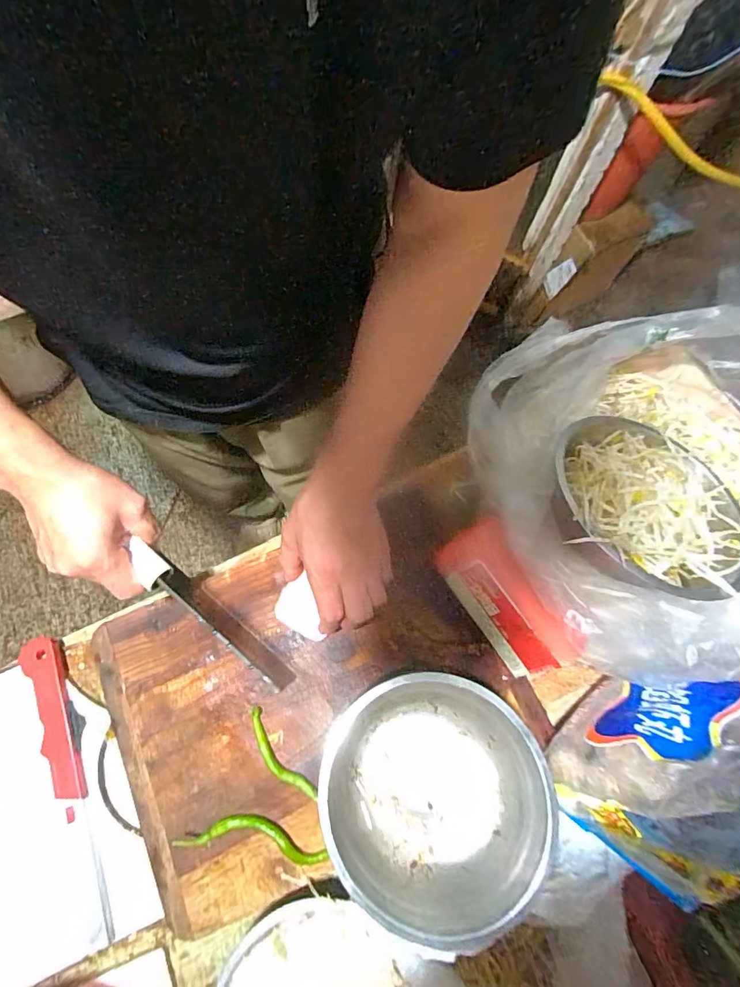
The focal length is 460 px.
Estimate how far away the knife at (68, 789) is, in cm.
45.3
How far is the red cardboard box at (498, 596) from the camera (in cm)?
43.5
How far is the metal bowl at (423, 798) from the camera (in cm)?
39.7
